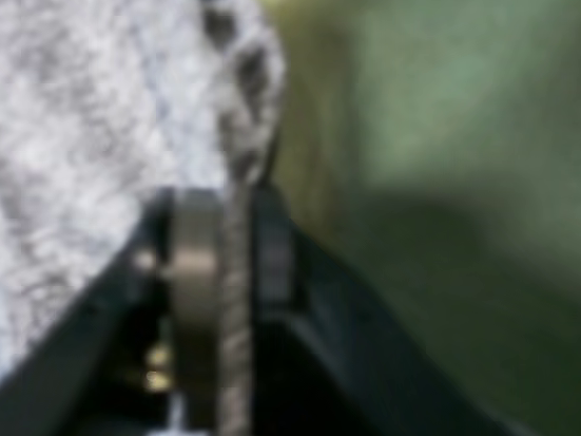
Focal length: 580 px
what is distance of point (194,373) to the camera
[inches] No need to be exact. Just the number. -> 4
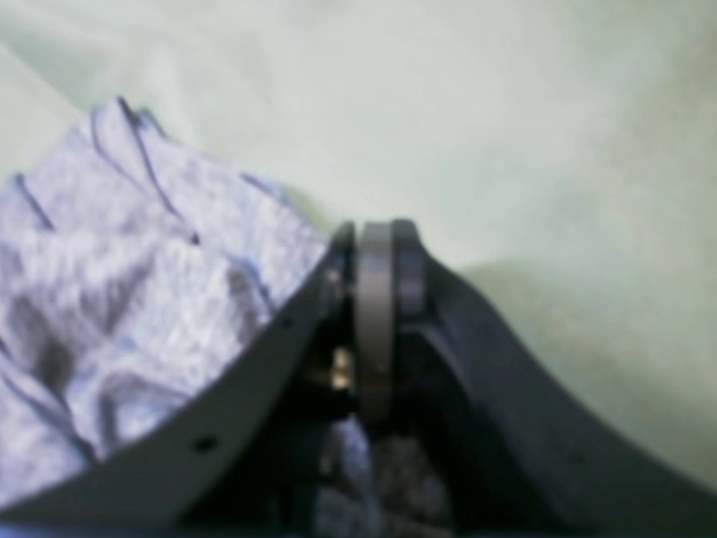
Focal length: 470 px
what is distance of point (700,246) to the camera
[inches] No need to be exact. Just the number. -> 5
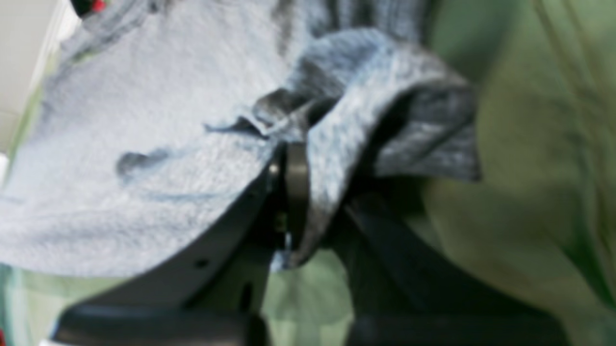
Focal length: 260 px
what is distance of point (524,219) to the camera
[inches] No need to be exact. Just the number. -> 5
